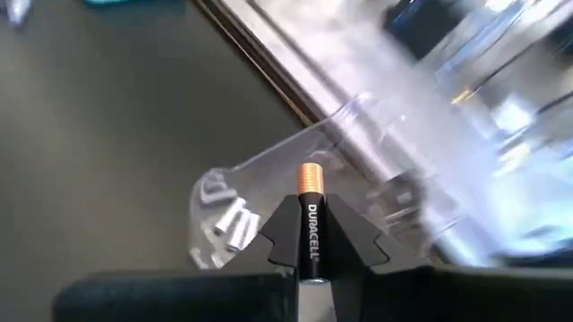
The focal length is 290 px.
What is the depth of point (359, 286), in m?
0.067
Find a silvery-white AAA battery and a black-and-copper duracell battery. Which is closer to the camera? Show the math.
Silvery-white AAA battery: pixel (224, 224), depth ~ 29.7 cm
Black-and-copper duracell battery: pixel (311, 182), depth ~ 9.7 cm
Comparison: 9.7 < 29.7
Answer: black-and-copper duracell battery
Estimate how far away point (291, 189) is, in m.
0.358
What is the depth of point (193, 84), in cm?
37.2
